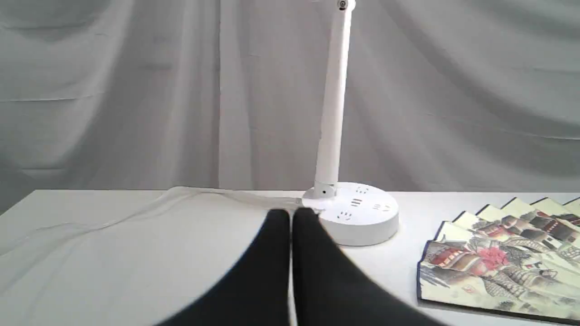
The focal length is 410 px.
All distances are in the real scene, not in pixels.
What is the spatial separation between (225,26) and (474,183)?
1142mm

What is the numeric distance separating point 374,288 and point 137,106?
148.9 cm

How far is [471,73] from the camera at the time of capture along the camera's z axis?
1542mm

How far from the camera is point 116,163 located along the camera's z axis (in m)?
1.50

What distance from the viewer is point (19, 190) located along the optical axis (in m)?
1.59

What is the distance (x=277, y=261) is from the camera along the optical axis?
8.5 centimetres

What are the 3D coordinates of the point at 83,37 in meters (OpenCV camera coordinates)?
(-0.700, -0.354, 1.428)

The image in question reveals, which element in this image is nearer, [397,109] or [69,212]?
[69,212]

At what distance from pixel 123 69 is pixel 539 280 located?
1.35 m

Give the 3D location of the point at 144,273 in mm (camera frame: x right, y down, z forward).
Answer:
(-169, 162, 496)

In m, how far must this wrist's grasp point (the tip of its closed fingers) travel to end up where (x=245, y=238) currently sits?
0.47

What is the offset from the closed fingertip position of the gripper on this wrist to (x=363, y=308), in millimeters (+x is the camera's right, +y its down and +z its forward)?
(11, -2, -56)

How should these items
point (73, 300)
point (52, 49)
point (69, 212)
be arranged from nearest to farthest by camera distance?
point (73, 300) → point (69, 212) → point (52, 49)

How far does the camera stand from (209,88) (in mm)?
1437

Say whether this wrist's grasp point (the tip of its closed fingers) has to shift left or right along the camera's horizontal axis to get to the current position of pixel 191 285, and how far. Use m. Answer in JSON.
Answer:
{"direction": "left", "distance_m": 0.110}

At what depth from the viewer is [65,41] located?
1434 millimetres

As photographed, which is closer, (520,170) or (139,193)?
(139,193)

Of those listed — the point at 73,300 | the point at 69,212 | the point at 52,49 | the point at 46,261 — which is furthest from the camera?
the point at 52,49

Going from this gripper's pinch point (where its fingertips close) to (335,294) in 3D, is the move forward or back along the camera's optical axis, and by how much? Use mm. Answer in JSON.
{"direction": "back", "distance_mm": 50}

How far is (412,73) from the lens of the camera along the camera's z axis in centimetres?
156.7

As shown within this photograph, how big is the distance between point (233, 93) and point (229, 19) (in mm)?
254

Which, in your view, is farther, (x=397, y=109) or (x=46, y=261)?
(x=397, y=109)

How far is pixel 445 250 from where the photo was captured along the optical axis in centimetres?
54.1

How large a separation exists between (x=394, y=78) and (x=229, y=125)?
2.131 ft

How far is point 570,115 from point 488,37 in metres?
0.42

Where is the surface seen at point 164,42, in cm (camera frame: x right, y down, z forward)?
(-42.0, -33.6, 142.1)

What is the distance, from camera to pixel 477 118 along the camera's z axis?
62.17 inches
